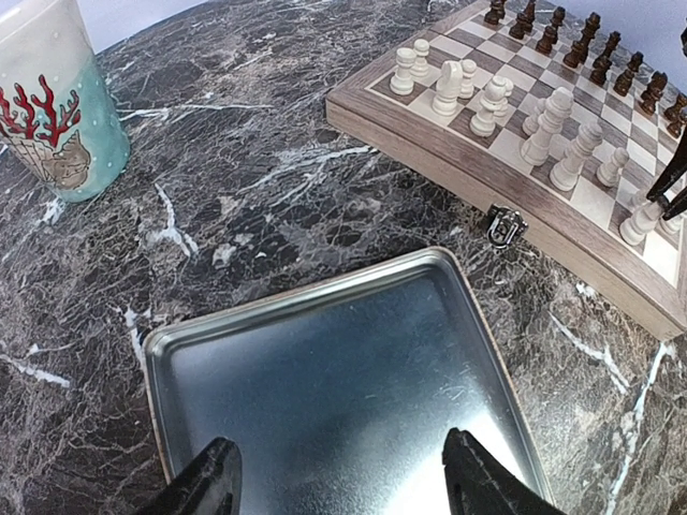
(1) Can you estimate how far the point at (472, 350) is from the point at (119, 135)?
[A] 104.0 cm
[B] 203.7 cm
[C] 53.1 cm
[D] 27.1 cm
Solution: [D] 27.1 cm
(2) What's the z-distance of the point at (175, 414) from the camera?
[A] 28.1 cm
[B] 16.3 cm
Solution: [B] 16.3 cm
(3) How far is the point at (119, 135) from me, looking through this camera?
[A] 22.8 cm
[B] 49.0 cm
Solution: [A] 22.8 cm
